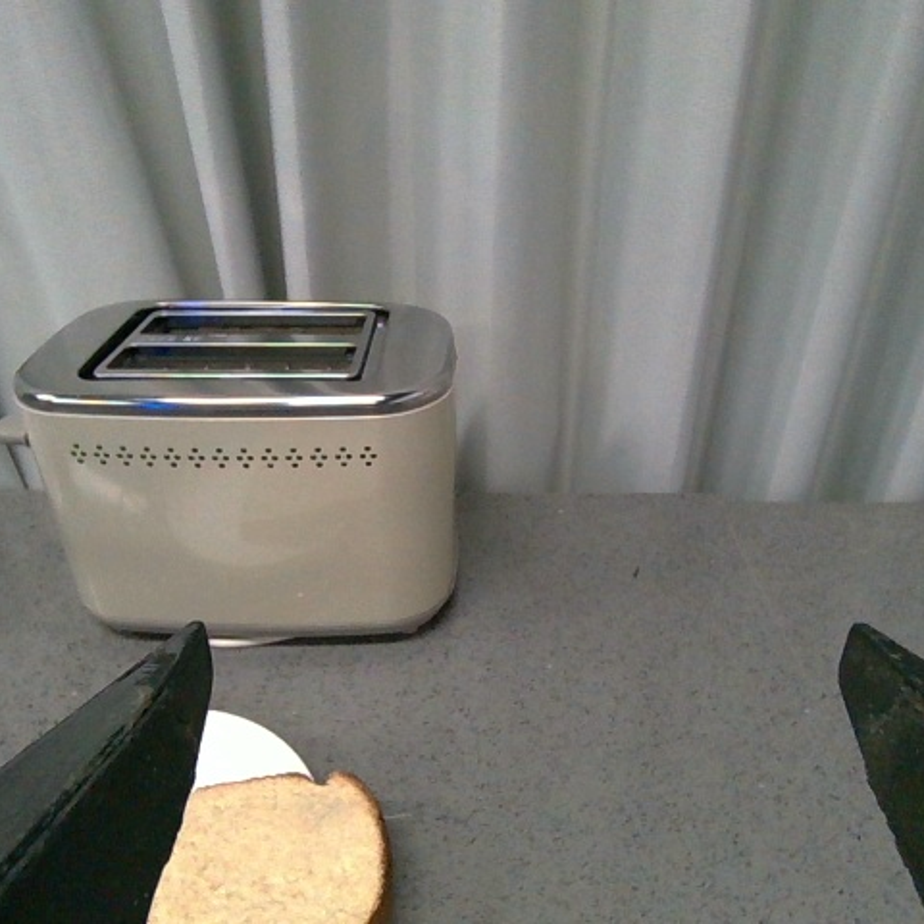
1. Ignoring left-right and up-down, how far ahead of the fingers along the tool axis is the bread?
The approach depth from the fingertips to the bread is about 138 mm.
2. Ignoring left-right and up-down, how far ahead of the fingers along the tool axis is the toaster?
The approach depth from the fingertips to the toaster is about 287 mm.
3. Does the end effector have to travel left to line up with the toaster?
Yep.
4. Am I to the right of the bread, meaning I should slide left?
Yep.
